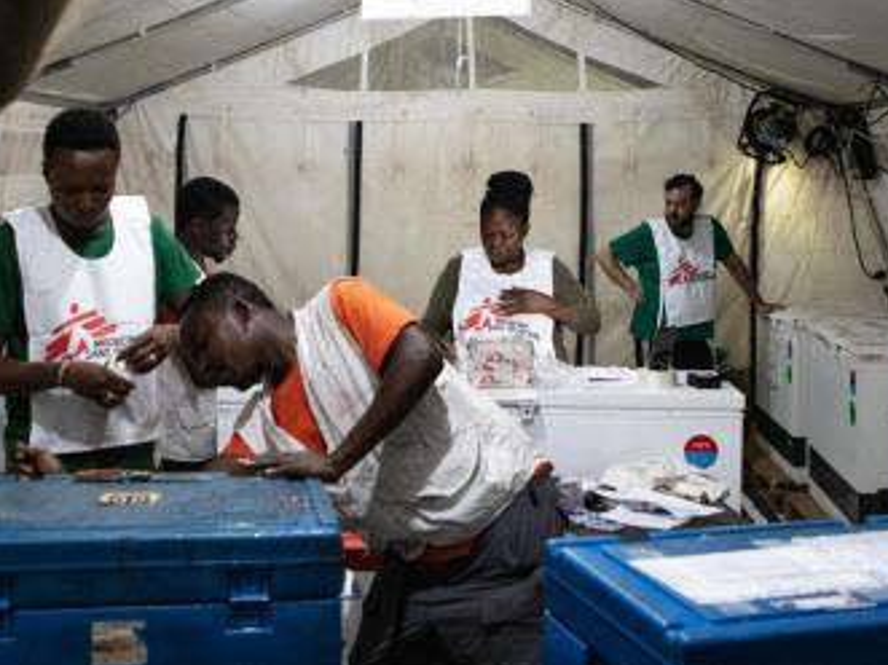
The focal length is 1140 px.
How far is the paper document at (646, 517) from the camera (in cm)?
276.0
